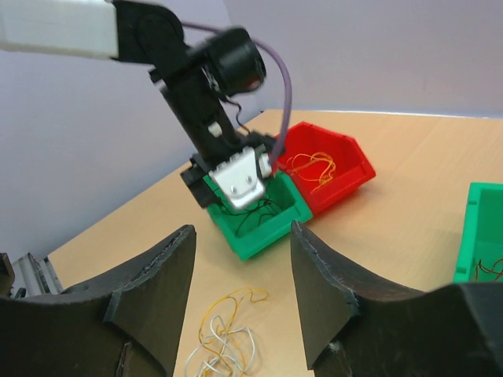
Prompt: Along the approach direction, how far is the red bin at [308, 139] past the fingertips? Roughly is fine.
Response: ~36 centimeters

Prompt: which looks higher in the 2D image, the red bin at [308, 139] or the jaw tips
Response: the red bin at [308, 139]

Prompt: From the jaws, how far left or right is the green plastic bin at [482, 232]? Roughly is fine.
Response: 26 centimeters to the right

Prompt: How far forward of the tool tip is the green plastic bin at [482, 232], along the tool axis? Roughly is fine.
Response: ~10 centimeters

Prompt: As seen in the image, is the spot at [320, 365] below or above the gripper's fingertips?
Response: below

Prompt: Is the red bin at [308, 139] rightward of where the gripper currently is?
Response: yes

